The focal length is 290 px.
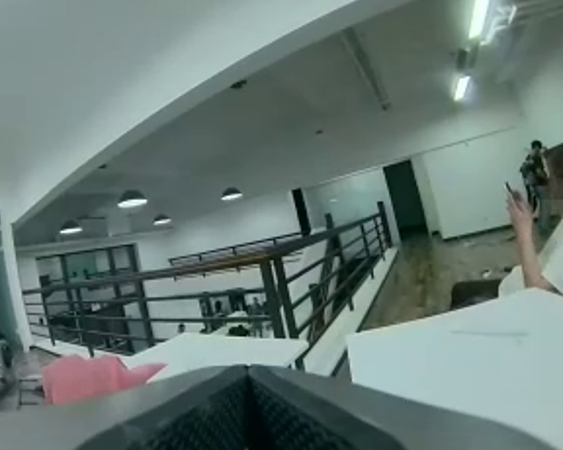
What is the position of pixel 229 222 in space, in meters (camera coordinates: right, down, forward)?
(-1.154, -0.063, 6.490)

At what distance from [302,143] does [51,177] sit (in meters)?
4.68

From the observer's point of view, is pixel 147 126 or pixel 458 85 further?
pixel 458 85

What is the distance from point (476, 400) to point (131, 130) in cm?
244.5

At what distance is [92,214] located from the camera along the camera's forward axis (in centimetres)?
547.4

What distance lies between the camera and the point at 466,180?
469.8 centimetres

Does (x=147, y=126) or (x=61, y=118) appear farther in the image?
(x=61, y=118)

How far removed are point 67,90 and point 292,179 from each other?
4543 millimetres

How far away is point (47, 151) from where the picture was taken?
279.8 centimetres

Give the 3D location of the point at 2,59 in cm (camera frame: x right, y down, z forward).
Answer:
(-299.7, -180.2, 210.8)

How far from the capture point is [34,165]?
3.02m

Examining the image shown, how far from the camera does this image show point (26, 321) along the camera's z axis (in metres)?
3.48

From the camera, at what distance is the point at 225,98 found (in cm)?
413.7

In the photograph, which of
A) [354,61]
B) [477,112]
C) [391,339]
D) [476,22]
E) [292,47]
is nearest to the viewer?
[391,339]

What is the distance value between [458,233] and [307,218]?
9.403 feet

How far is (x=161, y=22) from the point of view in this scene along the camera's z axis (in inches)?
71.24

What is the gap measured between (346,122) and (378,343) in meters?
5.60

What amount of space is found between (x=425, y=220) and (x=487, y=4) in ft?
11.75

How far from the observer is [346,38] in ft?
10.73

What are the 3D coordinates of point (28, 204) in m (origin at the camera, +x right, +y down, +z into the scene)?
(-3.429, -0.256, 3.170)

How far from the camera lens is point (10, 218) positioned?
11.318ft

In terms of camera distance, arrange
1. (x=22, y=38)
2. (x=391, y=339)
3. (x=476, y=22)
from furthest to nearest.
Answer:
(x=476, y=22) > (x=22, y=38) > (x=391, y=339)

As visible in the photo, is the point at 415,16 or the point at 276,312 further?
the point at 415,16
